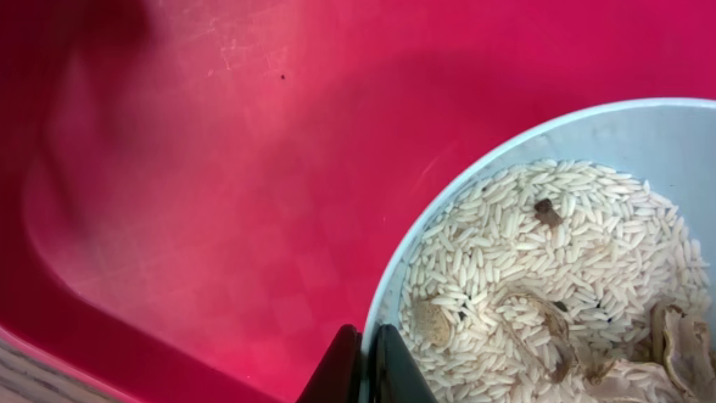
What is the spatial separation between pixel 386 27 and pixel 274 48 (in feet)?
0.12

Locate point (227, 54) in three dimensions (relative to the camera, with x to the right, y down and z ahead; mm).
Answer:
(-41, -46, 124)

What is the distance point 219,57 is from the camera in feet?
0.41

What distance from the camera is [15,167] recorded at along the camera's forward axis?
13.0 cm

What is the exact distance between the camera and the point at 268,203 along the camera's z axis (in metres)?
0.13

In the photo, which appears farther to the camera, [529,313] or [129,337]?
[129,337]

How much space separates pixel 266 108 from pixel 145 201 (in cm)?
5.1

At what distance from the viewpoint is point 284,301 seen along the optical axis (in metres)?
0.14

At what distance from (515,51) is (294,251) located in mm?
95

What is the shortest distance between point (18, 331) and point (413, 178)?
13.5cm

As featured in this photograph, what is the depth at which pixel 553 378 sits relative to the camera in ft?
0.38

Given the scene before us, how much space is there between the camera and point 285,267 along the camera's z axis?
134 mm

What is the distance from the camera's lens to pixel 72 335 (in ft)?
0.43

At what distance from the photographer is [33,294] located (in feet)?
0.44

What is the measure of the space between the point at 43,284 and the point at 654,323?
0.20m

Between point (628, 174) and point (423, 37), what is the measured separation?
74mm

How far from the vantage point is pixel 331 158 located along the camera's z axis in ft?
0.42

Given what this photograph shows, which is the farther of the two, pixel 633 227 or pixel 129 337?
pixel 129 337

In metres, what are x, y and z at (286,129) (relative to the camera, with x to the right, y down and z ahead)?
(-0.023, -0.023, 0.127)

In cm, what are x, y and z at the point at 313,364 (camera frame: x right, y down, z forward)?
(-1.6, 5.7, 13.9)
